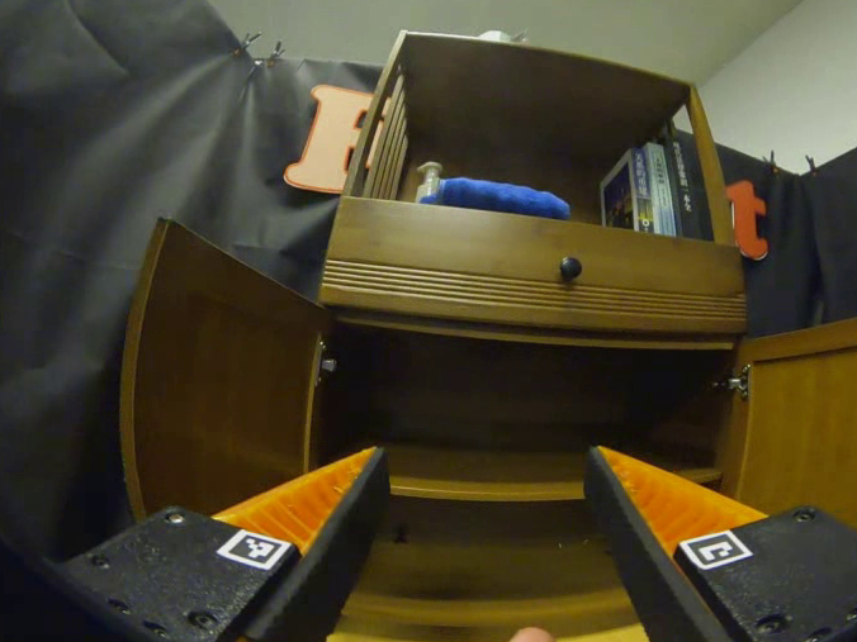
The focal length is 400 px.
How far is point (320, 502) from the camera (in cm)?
9.9
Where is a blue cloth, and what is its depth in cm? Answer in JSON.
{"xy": [476, 194], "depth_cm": 49.6}
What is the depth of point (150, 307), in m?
0.15
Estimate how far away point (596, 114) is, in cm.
75.4
